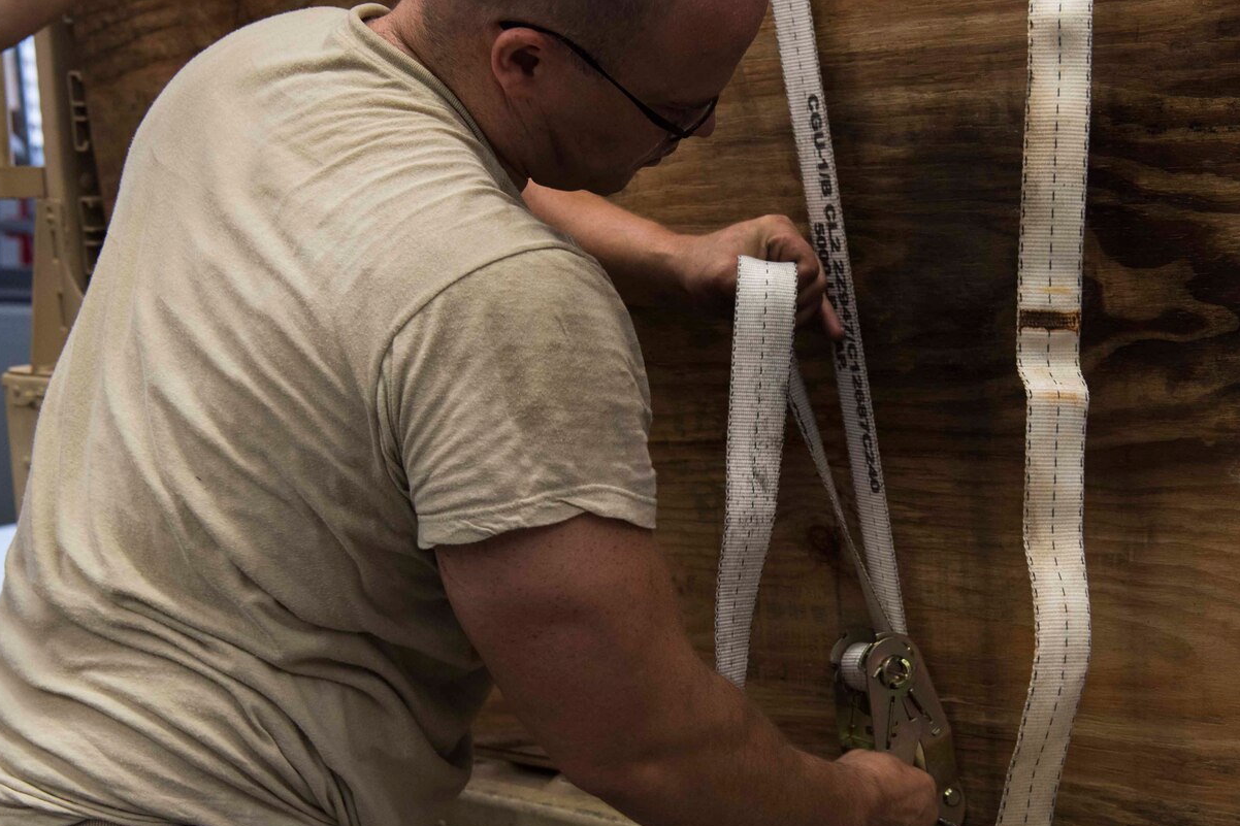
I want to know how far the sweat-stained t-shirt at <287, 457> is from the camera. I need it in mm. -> 1461 millimeters
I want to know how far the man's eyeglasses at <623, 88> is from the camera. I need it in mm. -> 1481 millimeters
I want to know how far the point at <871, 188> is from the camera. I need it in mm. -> 1714 millimeters
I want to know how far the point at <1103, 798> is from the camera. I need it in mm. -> 1773 millimeters
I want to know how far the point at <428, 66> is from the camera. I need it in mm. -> 1532 millimeters
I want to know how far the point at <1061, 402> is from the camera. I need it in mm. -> 1604 millimeters
